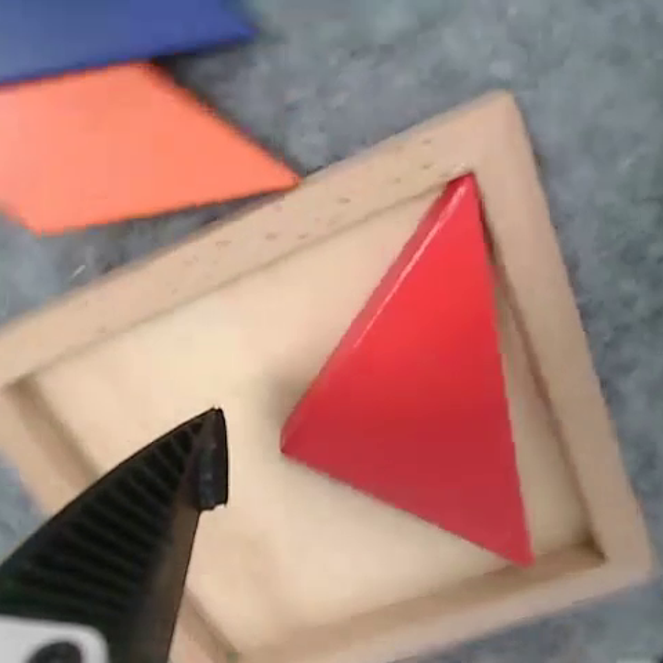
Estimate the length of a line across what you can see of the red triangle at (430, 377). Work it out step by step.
Physical size ≈ 4.3 cm
Edges: (304, 395), (504, 368)
Apparent size = √((504 − 304)² + (395 − 368)²) = 202 px
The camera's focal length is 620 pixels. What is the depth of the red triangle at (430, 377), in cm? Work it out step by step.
Depth = focal length × physical size ÷ apparent size = 620 × 4.3 ÷ 202 = 13.2 cm
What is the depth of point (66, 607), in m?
0.08
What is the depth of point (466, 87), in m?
0.12
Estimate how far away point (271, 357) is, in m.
0.14
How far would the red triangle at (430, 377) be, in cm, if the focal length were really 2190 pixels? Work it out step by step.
Depth = focal length × physical size ÷ apparent size = 2190 × 4.3 ÷ 202 = 46.6 cm
